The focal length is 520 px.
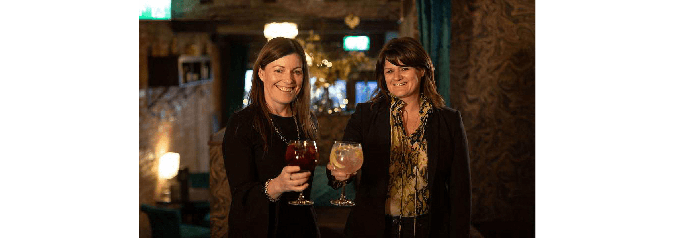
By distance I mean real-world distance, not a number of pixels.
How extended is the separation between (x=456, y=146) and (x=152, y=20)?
538 centimetres

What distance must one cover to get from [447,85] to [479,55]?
41 centimetres

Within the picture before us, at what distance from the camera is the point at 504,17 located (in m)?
3.28

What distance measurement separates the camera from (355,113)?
6.61 feet

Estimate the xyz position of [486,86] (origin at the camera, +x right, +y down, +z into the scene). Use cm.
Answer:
(98, -21, 341)

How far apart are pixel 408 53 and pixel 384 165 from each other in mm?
422

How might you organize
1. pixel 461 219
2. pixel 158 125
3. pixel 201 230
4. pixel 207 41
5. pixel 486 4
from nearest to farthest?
pixel 461 219, pixel 486 4, pixel 201 230, pixel 158 125, pixel 207 41

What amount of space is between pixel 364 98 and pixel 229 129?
6714 mm

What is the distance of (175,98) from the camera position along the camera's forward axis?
7309mm

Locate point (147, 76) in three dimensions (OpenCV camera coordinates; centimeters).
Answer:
(-217, -49, 598)

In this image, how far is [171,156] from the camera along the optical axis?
22.4 ft

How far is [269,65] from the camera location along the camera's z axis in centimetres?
185

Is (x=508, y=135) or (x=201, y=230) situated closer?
(x=508, y=135)

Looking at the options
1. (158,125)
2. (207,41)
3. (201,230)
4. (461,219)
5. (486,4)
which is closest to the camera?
(461,219)

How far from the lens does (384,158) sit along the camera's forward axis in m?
1.93

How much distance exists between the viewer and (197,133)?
8.97 meters

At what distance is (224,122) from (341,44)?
322cm

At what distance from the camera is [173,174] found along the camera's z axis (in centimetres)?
677

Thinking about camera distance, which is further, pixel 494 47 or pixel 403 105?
pixel 494 47

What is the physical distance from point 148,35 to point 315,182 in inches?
142

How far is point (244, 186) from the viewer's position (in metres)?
1.79

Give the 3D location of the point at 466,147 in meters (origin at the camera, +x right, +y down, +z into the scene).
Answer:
(0.48, 0.11, 1.93)
